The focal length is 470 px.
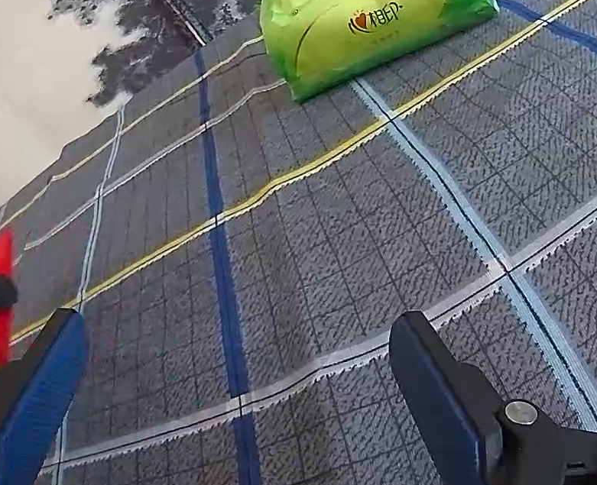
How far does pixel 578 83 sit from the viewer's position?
0.169m

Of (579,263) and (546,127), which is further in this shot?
(546,127)

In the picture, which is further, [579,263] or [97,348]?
[97,348]

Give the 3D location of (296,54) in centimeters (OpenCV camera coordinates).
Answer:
(0.1, -10.4, 24.8)

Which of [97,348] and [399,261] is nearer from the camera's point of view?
[399,261]

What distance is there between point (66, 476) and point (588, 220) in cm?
23.4

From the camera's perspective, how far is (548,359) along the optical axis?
0.119 m

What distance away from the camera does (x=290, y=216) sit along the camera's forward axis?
217 mm

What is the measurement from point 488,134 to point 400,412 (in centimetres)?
11.6

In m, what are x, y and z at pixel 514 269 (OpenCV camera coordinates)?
(0.071, 0.010, 0.143)

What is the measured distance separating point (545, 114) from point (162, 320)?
0.195 meters

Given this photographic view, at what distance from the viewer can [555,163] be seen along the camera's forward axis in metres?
0.156

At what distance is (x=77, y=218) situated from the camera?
1.146ft

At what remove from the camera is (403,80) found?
0.238 m

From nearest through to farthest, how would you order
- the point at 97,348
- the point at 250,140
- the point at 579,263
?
the point at 579,263
the point at 97,348
the point at 250,140

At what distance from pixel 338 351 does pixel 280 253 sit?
2.39 inches

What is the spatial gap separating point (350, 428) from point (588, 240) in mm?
95

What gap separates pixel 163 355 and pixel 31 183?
1.354 feet

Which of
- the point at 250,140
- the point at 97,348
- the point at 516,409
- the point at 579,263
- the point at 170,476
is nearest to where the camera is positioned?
the point at 516,409

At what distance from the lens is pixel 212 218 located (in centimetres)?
25.0

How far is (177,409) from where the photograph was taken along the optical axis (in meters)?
0.177

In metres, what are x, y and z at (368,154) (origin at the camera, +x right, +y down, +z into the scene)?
(0.033, -0.040, 0.215)

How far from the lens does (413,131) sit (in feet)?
0.689
